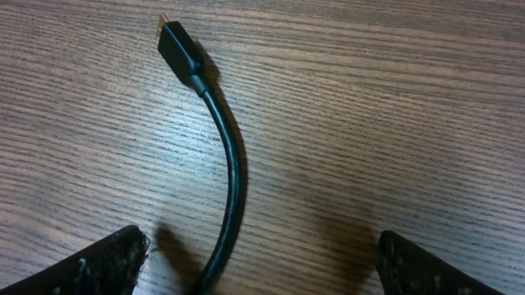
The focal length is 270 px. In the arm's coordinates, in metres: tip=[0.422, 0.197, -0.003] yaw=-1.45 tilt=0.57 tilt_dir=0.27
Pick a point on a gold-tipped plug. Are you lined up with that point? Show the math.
Gold-tipped plug: at (162, 15)
Going straight down, the gripper lands at: (262, 236)
Offset right in the image ≈ -0.045 m
Offset up in the image ≈ 0.093 m
Image right, in the arm's axes = (cos(yaw), sin(yaw)) = (cos(-1.45), sin(-1.45)) = (0.121, -0.993)
Image up, in the arm's axes = (-sin(yaw), cos(yaw)) = (0.993, 0.121)
Move = offset right × image right + offset up × image up = -0.045 × (0.121, -0.993) + 0.093 × (0.993, 0.121) = (0.087, 0.056) m
Goal = tip + move = (0.422, 0.197) + (0.087, 0.056) = (0.509, 0.253) m
Length of the move = √(0.087² + 0.056²) = 0.103 m
Lined up (within 0.02 m)? 0.103 ≥ 0.02, so no
